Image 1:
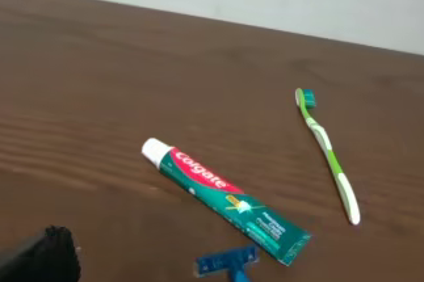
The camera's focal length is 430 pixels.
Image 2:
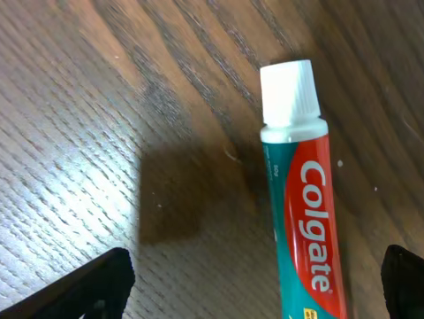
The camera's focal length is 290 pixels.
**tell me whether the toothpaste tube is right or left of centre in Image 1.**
Right

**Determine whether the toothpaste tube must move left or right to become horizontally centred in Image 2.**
Left

